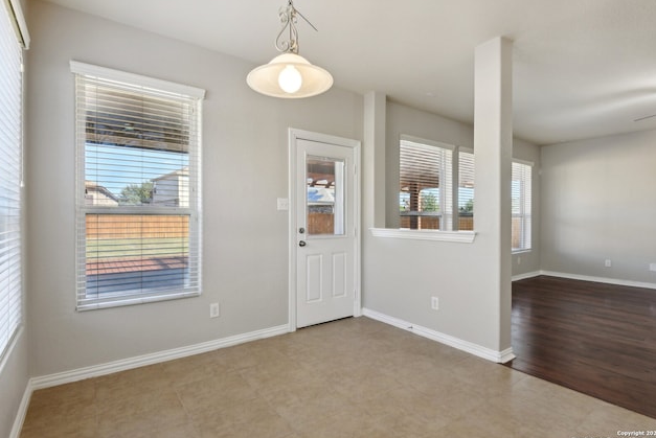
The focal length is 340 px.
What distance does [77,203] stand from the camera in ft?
8.13

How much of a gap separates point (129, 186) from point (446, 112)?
4.13 m

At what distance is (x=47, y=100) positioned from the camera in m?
2.36

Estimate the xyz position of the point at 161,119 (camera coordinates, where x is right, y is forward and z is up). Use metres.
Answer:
(-1.38, 2.84, 0.83)

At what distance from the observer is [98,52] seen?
8.38ft

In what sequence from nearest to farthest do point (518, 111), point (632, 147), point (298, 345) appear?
point (298, 345) < point (518, 111) < point (632, 147)

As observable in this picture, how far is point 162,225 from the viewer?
9.32 feet

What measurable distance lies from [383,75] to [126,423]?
11.9 ft

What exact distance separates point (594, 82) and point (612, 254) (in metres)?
3.88

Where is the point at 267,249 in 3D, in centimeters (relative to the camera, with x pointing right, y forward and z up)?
(-60, 338, -30)

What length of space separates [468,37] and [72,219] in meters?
3.37

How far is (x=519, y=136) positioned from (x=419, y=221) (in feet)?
10.1

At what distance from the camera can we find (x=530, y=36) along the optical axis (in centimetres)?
280

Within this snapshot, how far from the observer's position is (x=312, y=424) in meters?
1.98

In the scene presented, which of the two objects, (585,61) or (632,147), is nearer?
(585,61)

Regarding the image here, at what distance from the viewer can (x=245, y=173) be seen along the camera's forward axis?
323 centimetres

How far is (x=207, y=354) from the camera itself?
2.95 metres

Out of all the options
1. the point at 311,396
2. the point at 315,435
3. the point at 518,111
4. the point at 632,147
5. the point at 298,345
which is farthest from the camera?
the point at 632,147

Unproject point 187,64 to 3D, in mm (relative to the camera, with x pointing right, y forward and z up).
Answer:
(-1204, 2930, 1328)

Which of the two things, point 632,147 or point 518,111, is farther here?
point 632,147

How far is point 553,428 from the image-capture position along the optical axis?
1945 mm

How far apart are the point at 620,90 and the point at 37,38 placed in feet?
18.5

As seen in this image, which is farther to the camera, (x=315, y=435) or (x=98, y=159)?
(x=98, y=159)
